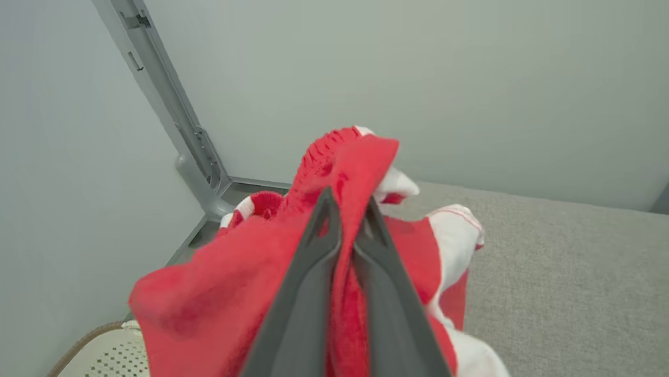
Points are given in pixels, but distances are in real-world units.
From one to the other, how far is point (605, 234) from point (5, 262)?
71.3cm

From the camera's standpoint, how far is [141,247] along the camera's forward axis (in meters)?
0.632

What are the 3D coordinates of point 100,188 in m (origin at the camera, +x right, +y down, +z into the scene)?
(-0.392, -0.001, 0.538)

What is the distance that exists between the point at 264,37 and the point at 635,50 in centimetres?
56.1

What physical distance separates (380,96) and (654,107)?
1.342ft

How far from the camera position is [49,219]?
0.474m

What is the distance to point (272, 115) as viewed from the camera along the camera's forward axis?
2.279ft

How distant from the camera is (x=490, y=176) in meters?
0.624

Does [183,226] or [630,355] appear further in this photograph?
[183,226]

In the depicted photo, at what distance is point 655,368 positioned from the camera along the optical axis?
0.660ft

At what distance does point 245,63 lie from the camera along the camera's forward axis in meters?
0.625

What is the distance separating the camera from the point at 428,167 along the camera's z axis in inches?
25.82

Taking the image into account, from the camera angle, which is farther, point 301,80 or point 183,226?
point 183,226

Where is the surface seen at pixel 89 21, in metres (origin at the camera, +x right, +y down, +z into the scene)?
(-0.378, -0.257, 0.481)

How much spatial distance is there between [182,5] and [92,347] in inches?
24.05

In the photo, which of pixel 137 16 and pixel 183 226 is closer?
pixel 137 16

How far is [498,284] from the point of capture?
26.1cm

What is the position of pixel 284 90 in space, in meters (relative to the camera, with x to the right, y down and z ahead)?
(-0.099, -0.194, 0.641)

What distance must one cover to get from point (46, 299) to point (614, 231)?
0.733 meters

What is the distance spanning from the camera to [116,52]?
535 millimetres

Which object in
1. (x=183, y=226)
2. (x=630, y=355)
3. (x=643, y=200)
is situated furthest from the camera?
(x=183, y=226)

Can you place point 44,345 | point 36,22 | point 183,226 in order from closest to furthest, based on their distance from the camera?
point 36,22 < point 44,345 < point 183,226

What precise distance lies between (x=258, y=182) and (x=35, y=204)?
47.6 cm
